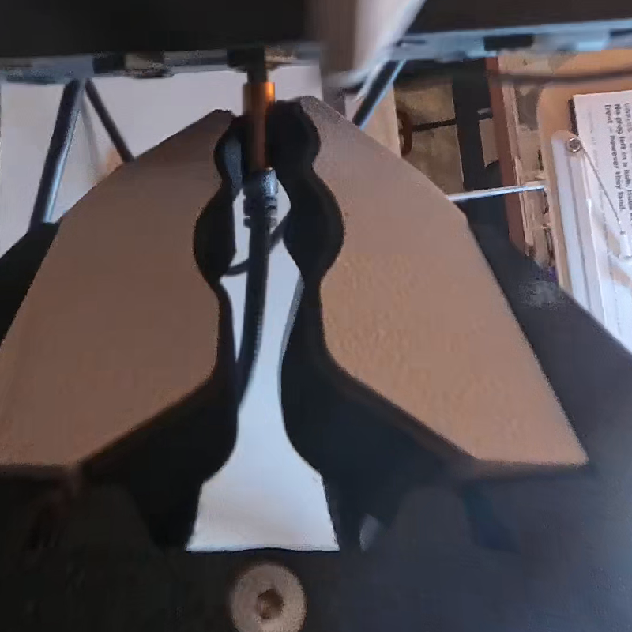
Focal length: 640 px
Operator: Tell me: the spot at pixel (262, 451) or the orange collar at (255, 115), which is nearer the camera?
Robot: The orange collar at (255, 115).
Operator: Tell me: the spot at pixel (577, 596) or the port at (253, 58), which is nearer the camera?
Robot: The spot at pixel (577, 596).
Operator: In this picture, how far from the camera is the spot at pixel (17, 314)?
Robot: 8.0 centimeters.
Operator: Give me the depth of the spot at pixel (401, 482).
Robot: 7.4 centimeters.
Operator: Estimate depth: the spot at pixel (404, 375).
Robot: 7.7 centimeters.
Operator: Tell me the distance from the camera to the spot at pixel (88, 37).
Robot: 8.8 centimeters.
